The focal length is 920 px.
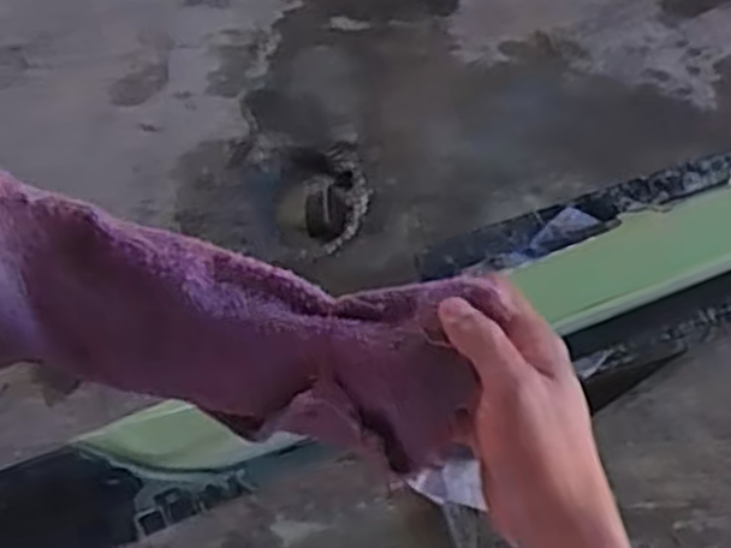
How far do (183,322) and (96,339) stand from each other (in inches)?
2.11

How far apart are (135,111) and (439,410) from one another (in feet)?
5.81

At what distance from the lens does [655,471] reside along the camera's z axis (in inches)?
62.04

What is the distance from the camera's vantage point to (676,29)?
2.18 metres

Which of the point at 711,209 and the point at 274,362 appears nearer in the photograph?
the point at 274,362

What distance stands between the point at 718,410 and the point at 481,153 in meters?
0.73

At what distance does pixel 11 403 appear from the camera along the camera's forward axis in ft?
5.74

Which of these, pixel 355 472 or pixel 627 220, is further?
pixel 355 472

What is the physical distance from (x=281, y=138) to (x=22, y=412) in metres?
0.76

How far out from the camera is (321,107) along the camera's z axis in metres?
2.03

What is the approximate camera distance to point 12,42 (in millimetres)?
2244

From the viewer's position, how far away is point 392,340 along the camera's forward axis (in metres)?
0.46

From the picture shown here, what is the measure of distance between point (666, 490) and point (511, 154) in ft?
2.55

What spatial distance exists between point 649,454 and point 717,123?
2.692 ft

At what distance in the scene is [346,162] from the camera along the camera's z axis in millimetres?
2001

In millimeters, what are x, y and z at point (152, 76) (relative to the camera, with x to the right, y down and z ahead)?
(-494, -460, 2178)

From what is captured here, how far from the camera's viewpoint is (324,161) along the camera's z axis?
201.4 centimetres

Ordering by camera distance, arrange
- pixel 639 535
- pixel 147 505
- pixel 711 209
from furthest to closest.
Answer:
1. pixel 639 535
2. pixel 711 209
3. pixel 147 505

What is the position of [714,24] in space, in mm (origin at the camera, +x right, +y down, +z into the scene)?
(838, -599, 2171)

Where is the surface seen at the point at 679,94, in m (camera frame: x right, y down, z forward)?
(0.706, -0.404, 2.037)

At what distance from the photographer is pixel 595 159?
1948mm

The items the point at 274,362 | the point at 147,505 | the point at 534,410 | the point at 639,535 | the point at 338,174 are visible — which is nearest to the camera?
the point at 534,410

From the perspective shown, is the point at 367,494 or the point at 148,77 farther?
the point at 148,77
